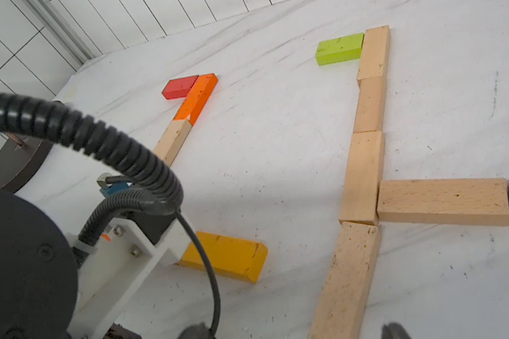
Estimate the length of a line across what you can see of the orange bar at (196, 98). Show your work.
True size ≈ 7.8 cm
Opposite edges: (185, 119), (210, 73)
Size in the image = sqrt((210 - 185)^2 + (119 - 73)^2) = 52 px
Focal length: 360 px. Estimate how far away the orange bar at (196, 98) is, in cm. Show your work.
Depth = focal length * true size / size in the image = 360 * 7.8 / 52 = 54.0 cm
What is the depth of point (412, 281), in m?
0.25
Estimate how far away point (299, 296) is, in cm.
27.6
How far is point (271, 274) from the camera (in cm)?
29.8
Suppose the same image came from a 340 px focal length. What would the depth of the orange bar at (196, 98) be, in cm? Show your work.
Depth = focal length * true size / size in the image = 340 * 7.8 / 52 = 51.0 cm
